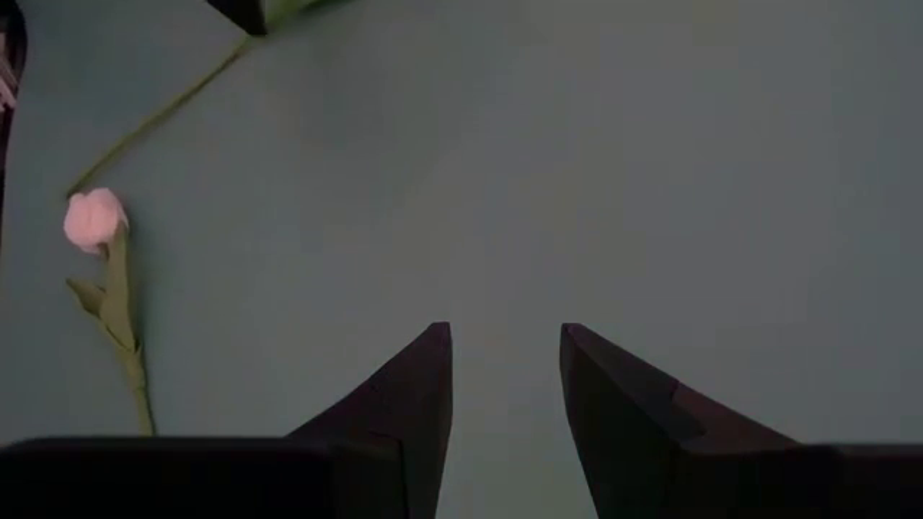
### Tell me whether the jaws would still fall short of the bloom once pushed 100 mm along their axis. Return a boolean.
true

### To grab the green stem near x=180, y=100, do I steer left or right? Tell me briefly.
From what I can see, left.

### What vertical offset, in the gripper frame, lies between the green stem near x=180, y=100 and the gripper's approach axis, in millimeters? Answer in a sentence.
Offset is 47 mm up.

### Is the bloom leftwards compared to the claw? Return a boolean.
true

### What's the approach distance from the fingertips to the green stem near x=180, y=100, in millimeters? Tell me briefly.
Roughly 269 mm ahead of the tips.

